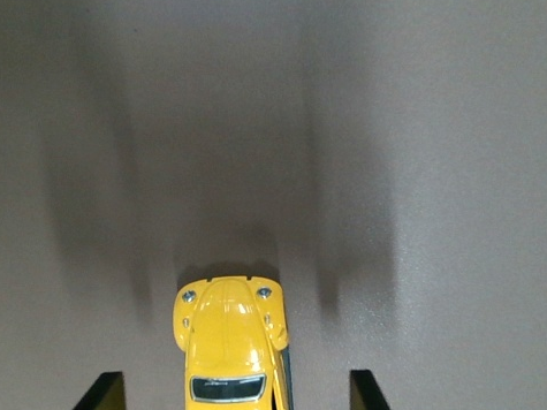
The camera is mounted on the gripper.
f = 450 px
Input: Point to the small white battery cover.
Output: Small white battery cover not found.
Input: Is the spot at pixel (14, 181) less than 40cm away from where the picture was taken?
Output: Yes.
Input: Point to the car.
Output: (234, 388)
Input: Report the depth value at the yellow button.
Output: Not in frame.
